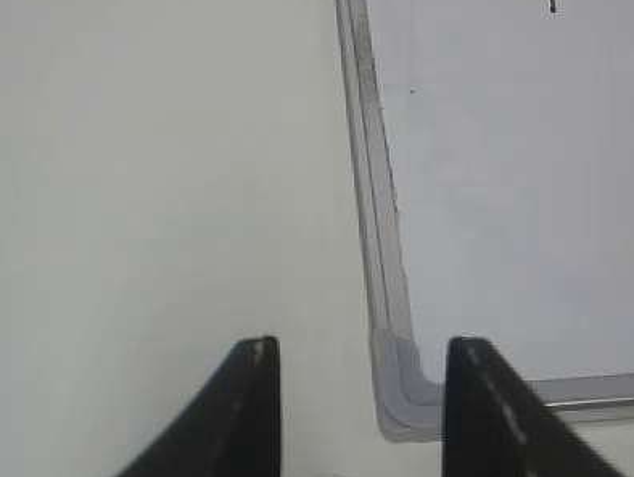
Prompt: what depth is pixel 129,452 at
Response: From the look of it, pixel 129,452 is 0.356 metres from the camera.

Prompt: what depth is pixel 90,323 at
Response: From the look of it, pixel 90,323 is 0.394 metres from the camera.

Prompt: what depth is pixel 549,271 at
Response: From the look of it, pixel 549,271 is 0.391 metres from the camera.

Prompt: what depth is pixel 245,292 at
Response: From the look of it, pixel 245,292 is 0.399 metres from the camera.

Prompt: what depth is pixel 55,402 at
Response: From the look of it, pixel 55,402 is 0.371 metres from the camera.

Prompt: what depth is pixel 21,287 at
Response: From the look of it, pixel 21,287 is 0.407 metres from the camera.

